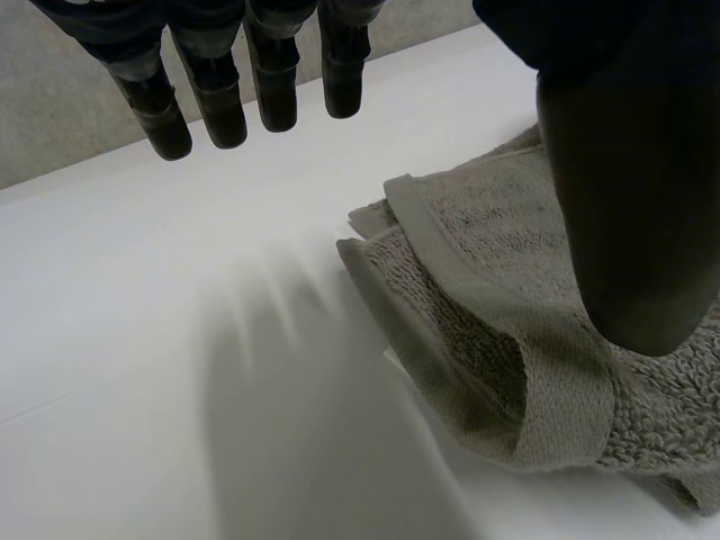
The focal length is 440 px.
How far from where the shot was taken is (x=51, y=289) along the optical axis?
0.307 meters

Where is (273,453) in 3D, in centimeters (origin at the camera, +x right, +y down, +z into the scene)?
(-3.1, 6.4, 15.6)

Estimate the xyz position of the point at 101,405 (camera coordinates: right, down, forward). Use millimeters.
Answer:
(-118, 60, 200)

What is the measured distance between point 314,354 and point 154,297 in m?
0.129

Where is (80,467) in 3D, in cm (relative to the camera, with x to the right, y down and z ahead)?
(-11.1, 7.7, 17.3)

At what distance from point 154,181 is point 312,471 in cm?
40.3

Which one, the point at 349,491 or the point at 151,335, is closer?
the point at 349,491

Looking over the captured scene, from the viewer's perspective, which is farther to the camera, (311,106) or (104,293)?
(311,106)

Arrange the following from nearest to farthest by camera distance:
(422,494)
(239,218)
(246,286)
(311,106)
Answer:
1. (422,494)
2. (246,286)
3. (239,218)
4. (311,106)

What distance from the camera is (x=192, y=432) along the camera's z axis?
0.574 feet

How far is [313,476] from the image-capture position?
0.146m

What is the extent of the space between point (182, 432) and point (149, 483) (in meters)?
0.021

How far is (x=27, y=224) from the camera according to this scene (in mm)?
441

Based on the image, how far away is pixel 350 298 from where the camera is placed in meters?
0.221

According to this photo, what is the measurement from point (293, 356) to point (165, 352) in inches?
2.83

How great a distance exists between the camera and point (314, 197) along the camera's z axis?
33.3cm

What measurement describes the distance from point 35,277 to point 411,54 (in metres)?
0.607

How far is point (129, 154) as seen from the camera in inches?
23.14

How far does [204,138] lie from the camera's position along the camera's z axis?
56.4 centimetres

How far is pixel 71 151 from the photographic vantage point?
635 millimetres

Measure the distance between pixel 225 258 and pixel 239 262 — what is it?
0.015 m

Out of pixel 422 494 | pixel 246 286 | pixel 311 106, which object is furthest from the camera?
pixel 311 106

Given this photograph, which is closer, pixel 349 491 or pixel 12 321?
pixel 349 491
